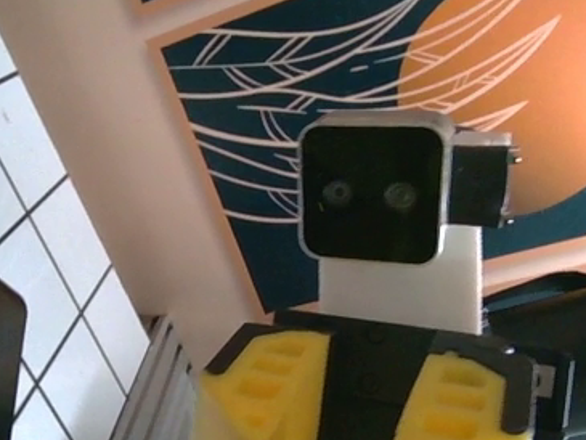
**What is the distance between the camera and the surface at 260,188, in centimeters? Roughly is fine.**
66 cm

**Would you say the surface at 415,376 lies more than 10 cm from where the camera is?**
yep

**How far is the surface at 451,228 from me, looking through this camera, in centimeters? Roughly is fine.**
19 cm

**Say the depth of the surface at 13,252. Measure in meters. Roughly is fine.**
0.47 m

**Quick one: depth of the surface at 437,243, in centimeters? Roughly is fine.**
19 cm

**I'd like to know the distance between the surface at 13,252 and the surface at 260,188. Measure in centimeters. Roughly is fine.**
27 cm

